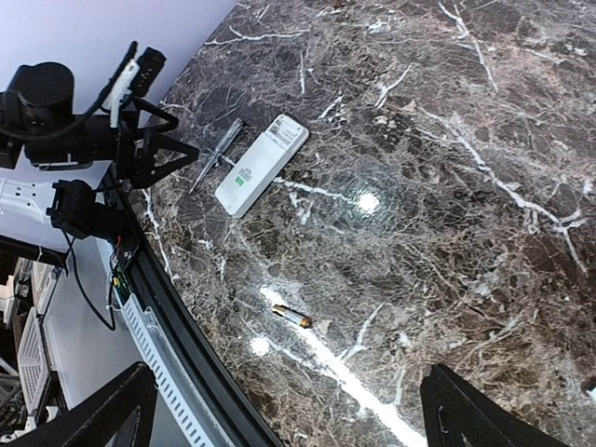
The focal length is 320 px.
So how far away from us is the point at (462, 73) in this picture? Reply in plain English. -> Measured from the camera, the point at (462, 73) is 28.5 centimetres away.
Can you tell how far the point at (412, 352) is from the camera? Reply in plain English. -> In this image, the depth of the point at (412, 352) is roughly 24.7 centimetres.
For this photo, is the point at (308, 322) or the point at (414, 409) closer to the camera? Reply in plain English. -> Out of the point at (308, 322) and the point at (414, 409), closest to the camera is the point at (414, 409).
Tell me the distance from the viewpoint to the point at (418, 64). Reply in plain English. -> Measured from the camera, the point at (418, 64) is 31.7 centimetres away.
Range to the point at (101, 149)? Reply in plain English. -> Seen from the camera, the point at (101, 149) lies at a depth of 31.3 centimetres.
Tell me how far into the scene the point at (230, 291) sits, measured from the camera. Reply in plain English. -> The point at (230, 291) lies at roughly 37.1 centimetres from the camera.
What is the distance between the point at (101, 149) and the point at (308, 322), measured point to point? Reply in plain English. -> The straight-line distance between the point at (101, 149) and the point at (308, 322) is 29.5 centimetres.
